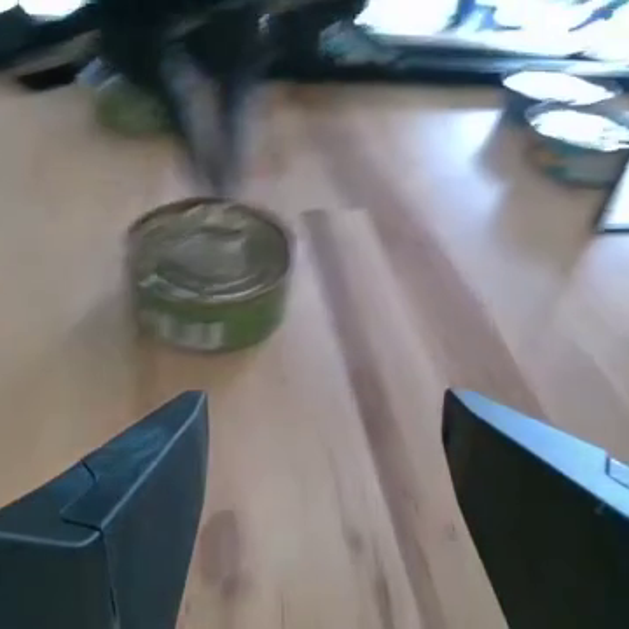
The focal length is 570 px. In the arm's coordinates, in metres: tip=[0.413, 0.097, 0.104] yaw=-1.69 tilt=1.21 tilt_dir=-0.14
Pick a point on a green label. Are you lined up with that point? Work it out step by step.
Green label: pixel (250, 324)
Where the gripper would land, going straight down: below the picture
Error right in the picture ≈ -0.019 m
Error up in the picture ≈ 0.126 m
Picture right, in the arm's axes = (cos(yaw), sin(yaw)) = (cos(-1.69), sin(-1.69)) = (-0.119, -0.993)
Picture up, in the arm's axes = (-sin(yaw), cos(yaw)) = (0.993, -0.119)
Move = error right * picture right + error up * picture up = -0.019 * (-0.119, -0.993) + 0.126 * (0.993, -0.119) = (0.127, 0.004) m
Goal = tip + move = (0.413, 0.097) + (0.127, 0.004) = (0.540, 0.101) m
Distance to move = sqrt(0.127^2 + 0.004^2) = 0.127 m
Lined up (within 0.02 m)? 0.127 >= 0.02, so no
